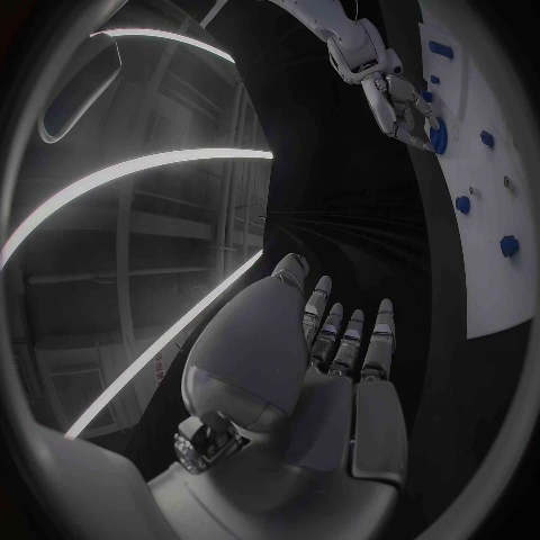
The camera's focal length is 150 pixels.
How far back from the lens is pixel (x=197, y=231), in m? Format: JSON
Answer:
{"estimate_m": 2.10}
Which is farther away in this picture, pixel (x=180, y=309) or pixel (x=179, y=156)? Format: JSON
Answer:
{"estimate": "pixel (x=180, y=309)"}
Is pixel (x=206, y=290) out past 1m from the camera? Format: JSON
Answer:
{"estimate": true}
